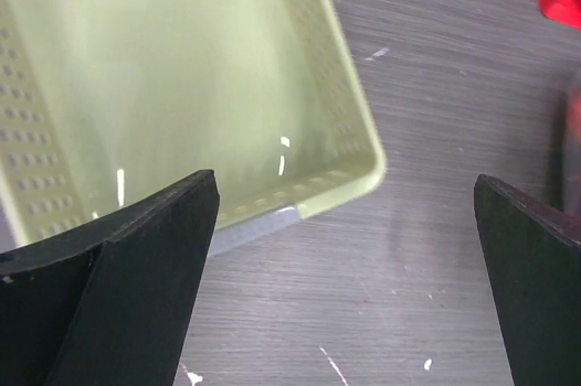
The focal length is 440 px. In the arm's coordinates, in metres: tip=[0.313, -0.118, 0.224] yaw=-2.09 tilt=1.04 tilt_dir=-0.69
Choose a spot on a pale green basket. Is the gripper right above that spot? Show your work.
Pale green basket: pixel (158, 53)
Going straight down, the gripper lands at: (274, 183)
Offset right in the image ≈ -0.091 m
Offset up in the image ≈ 0.097 m
Image right, in the arm's axes = (cos(yaw), sin(yaw)) = (cos(-2.09), sin(-2.09)) = (-0.496, -0.868)
Image up, in the arm's axes = (-sin(yaw), cos(yaw)) = (0.868, -0.496)
Move = offset right * image right + offset up * image up = -0.091 * (-0.496, -0.868) + 0.097 * (0.868, -0.496) = (0.129, 0.031) m
New position = tip + move = (0.313, -0.118) + (0.129, 0.031) = (0.442, -0.087) m
Distance to move = sqrt(0.129^2 + 0.031^2) = 0.133 m
Lined up (within 0.02 m)? 0.133 >= 0.02, so no
